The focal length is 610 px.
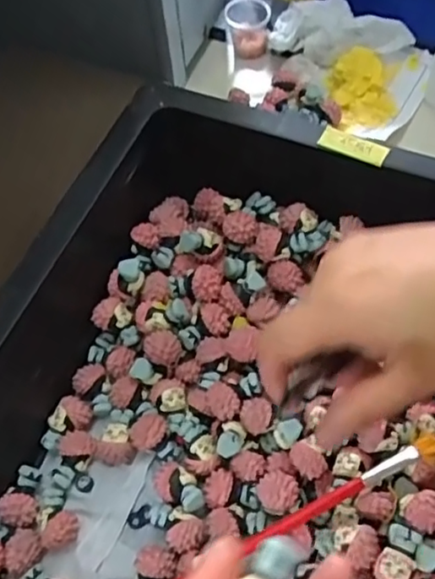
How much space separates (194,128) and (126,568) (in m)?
0.246

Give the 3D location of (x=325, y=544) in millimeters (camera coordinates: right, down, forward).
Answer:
(52, 123, 290)

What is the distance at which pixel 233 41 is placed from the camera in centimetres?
52.9

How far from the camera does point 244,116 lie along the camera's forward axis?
35.8 cm

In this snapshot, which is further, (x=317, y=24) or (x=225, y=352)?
(x=317, y=24)

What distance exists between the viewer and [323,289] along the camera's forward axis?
225 millimetres

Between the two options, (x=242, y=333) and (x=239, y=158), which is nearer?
(x=242, y=333)

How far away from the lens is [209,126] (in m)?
0.365

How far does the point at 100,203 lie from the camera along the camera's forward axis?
36.1 cm

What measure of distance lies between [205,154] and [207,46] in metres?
0.215

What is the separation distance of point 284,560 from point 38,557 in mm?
195

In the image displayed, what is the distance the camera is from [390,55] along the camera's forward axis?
1.676ft

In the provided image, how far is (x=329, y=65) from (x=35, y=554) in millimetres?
414

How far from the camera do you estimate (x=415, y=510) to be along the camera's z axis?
0.276 m

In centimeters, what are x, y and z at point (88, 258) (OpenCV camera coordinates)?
(-7.2, -1.7, 35.5)

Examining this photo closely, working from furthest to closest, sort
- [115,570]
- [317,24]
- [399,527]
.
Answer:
[317,24], [115,570], [399,527]

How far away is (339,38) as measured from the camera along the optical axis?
0.501 metres

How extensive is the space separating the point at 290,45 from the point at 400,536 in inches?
15.08

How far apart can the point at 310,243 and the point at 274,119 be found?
0.074 meters

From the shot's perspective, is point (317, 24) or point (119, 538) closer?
point (119, 538)

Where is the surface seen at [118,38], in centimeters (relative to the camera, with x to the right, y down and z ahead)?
(-7.6, -19.5, 48.7)

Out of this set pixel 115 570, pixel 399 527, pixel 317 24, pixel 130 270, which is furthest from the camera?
pixel 317 24

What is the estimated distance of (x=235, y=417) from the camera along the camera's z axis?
327mm
